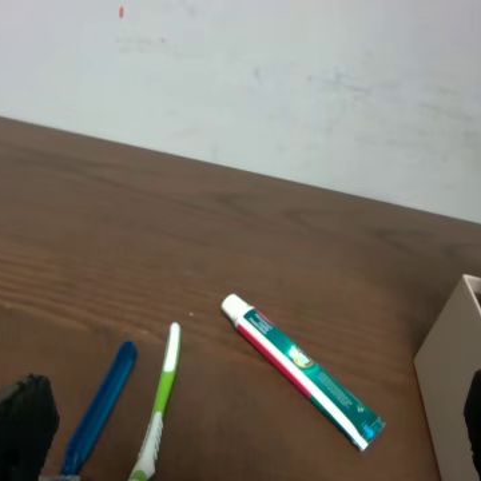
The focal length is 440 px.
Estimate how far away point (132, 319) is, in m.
0.333
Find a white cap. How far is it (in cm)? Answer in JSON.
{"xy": [237, 307], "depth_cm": 34.0}
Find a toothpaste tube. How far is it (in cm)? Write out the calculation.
Pixel: (352, 416)
Endpoints: (228, 296), (373, 436)
Apparent size = √((373 - 228)² + (436 - 296)²) = 202 px
True size ≈ 14.4 cm
Distance = focal length × true size / apparent size = 440 × 14.4 / 202 = 31.4 cm
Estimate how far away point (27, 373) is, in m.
0.276
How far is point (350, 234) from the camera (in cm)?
52.0
